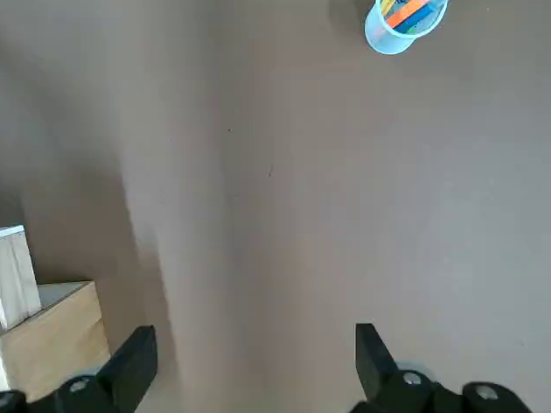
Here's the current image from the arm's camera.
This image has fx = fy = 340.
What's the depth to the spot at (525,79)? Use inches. approximately 20.7 in
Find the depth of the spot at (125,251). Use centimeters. approximately 62.3 cm
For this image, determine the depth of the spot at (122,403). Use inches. approximately 4.3 in
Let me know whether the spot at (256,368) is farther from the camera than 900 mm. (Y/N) N
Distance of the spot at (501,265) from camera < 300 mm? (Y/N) N
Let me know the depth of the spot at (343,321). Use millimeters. approximately 620 mm
